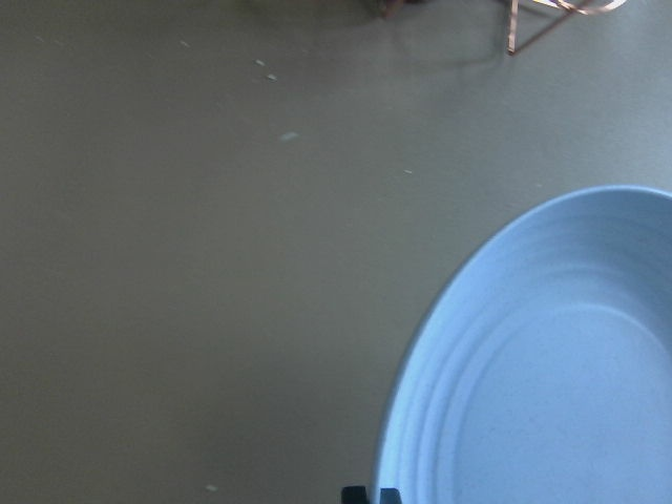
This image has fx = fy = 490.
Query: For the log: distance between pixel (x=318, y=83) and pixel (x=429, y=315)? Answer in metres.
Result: 0.166 metres.
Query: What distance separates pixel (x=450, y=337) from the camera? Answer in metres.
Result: 0.179 metres.
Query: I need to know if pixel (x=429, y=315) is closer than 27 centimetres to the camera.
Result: Yes.
